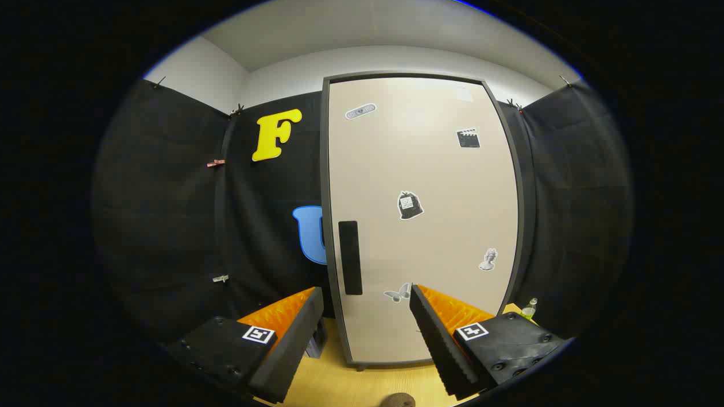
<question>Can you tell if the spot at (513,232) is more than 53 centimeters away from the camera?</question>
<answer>no</answer>
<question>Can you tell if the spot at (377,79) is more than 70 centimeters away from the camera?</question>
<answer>no</answer>
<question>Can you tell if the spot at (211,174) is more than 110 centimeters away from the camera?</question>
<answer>no</answer>
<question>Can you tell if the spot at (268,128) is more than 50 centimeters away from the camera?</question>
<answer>yes</answer>
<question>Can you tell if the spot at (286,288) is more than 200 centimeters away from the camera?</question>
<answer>no</answer>
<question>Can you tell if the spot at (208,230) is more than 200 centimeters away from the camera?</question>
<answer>no</answer>
